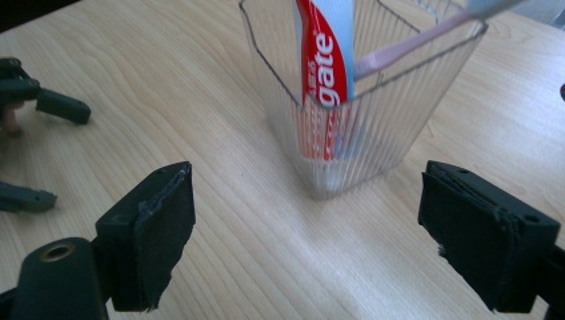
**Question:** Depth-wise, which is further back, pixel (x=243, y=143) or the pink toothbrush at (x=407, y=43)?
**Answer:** pixel (x=243, y=143)

